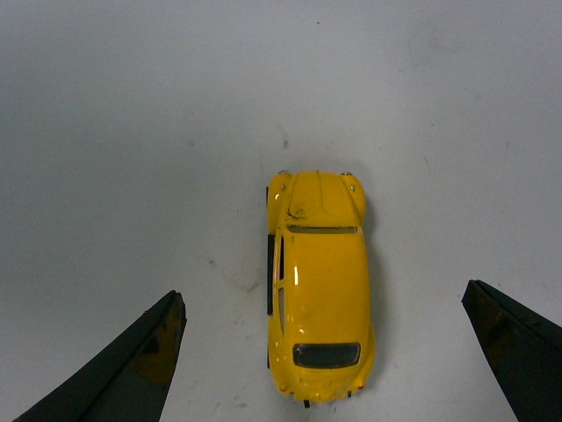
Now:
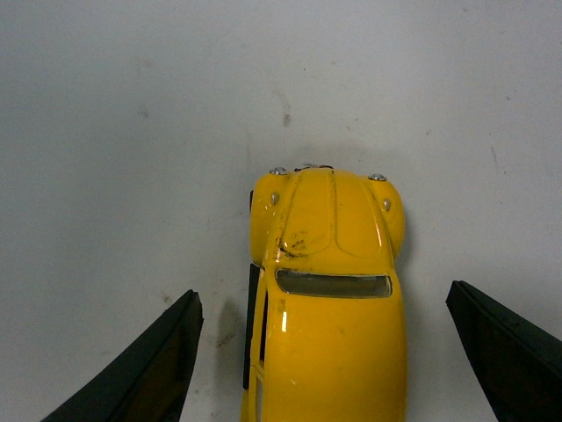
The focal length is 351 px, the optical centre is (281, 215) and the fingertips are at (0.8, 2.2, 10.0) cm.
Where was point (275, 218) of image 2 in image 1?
[284, 198]
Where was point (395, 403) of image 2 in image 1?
[362, 292]
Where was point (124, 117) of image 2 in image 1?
[177, 147]
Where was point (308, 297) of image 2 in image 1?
[307, 234]
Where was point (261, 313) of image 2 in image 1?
[279, 250]
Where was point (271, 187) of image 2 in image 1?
[280, 181]
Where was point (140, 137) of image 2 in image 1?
[188, 160]
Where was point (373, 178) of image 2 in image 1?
[344, 173]
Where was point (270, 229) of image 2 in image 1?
[281, 205]
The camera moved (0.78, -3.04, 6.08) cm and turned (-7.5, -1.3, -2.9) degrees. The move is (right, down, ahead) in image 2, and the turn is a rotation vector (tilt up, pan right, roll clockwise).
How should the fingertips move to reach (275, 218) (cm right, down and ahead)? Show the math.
In image 1: (284, 198)
Lens distortion: small
With the camera's turn undone = (284, 198) rotated by (7.5, 1.3, 2.9) degrees = (294, 152)
Disparity in y = 152 − 218 = -66 px
Pixels from centre = 152 − 215 = -63 px
Depth = (focal length × move down − pixels from centre × move ahead) ÷ disparity = (351 × (-3.04) − (-63) × 6.08) ÷ (-66) = (-1067.04 − (-383.04)) ÷ (-66) = -684 ÷ (-66) = 10.4 cm
Right of the camera = (x − centre x) × depth ÷ focal length = (275 − 281) × 10.4 ÷ 351 = -0.2 cm
Down from the camera = (y − centre y) × depth ÷ focal length = (218 − 215) × 10.4 ÷ 351 = 0.1 cm
Offset = (right, down, depth) − fingertips = (-0.2, 0.1, 10.4) − (0.8, 2.2, 10.0) = (-1.0, -2.1, 0.4) cm
Between the fingers? maybe
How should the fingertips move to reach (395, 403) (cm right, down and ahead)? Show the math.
In image 1: (362, 292)
Lens distortion: small
With the camera's turn undone = (362, 292) rotated by (7.5, 1.3, 2.9) degrees = (366, 249)
Disparity in y = 249 − 403 = -154 px
Pixels from centre = 249 − 215 = 34 px
Depth = (focal length × move down − pixels from centre × move ahead) ÷ disparity = (351 × (-3.04) − 34 × 6.08) ÷ (-154) = (-1067.04 − 206.72) ÷ (-154) = -1273.76 ÷ (-154) = 8.3 cm
Right of the camera = (x − centre x) × depth ÷ focal length = (395 − 281) × 8.3 ÷ 351 = 2.7 cm
Down from the camera = (y − centre y) × depth ÷ focal length = (403 − 215) × 8.3 ÷ 351 = 4.4 cm
Offset = (right, down, depth) − fingertips = (2.7, 4.4, 8.3) − (0.8, 2.2, 10.0) = (1.9, 2.2, -1.7) cm
Between the fingers? maybe
